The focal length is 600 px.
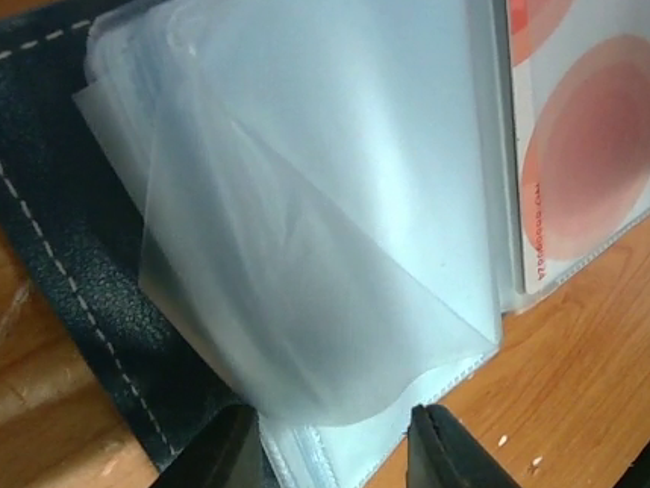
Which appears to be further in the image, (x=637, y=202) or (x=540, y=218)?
(x=637, y=202)

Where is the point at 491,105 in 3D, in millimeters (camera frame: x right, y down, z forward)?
(31, -25, 108)

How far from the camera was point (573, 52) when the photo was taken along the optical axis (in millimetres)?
118

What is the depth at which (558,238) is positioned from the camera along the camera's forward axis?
137mm

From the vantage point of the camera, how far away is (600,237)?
0.151 meters

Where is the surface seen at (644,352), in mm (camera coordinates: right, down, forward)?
(131, 44, 243)

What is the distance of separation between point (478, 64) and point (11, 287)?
0.264 feet

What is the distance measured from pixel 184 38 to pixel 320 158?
0.025 meters

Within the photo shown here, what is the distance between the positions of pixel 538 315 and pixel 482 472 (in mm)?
111

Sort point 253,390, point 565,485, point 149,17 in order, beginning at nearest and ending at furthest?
1. point 149,17
2. point 253,390
3. point 565,485

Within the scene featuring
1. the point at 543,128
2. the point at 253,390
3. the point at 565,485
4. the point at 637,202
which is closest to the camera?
the point at 253,390

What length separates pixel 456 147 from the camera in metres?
0.101

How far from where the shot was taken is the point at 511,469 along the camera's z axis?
195mm

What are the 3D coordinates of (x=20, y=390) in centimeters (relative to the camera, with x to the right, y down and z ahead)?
(-4.2, 2.0, 8.2)

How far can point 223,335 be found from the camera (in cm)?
8.7

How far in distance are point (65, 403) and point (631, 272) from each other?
0.189m

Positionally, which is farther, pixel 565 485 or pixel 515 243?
pixel 565 485

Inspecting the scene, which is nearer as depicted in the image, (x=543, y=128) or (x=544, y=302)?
(x=543, y=128)

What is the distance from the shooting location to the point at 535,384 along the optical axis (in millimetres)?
187

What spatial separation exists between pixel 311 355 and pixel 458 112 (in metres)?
0.047

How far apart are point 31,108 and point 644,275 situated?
0.699 ft

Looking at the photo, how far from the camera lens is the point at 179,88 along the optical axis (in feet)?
0.232

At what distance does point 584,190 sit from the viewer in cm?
13.7
